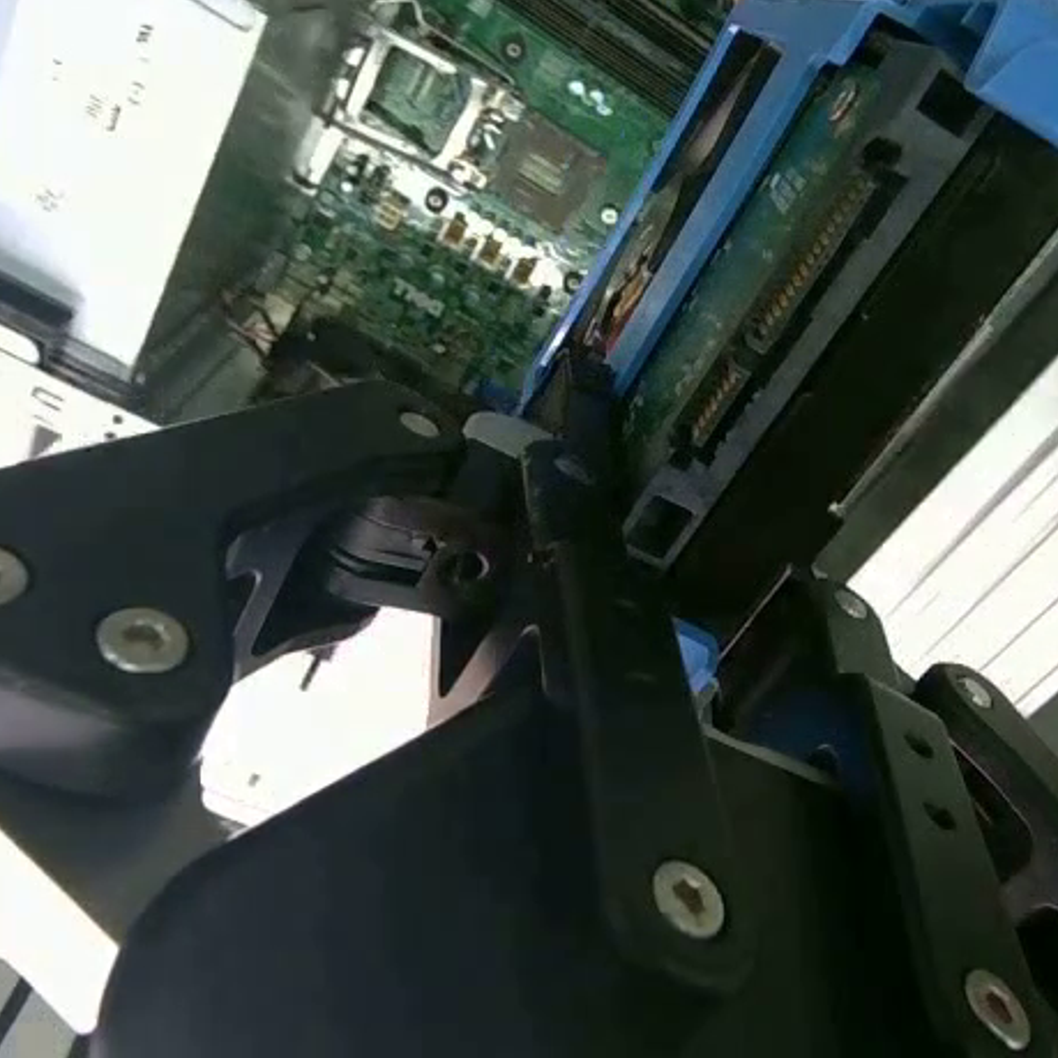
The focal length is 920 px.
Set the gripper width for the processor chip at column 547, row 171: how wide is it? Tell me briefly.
Somewhere near 41 mm.
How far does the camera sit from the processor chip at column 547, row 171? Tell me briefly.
416 mm, roughly.
